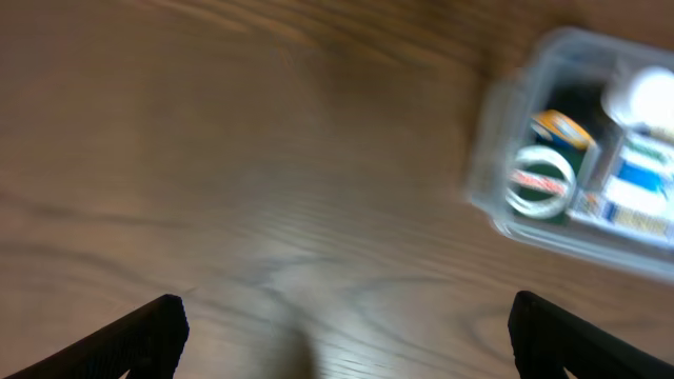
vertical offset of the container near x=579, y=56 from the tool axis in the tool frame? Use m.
0.054 up
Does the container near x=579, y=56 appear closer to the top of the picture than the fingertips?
yes
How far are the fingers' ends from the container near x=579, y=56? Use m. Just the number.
0.225
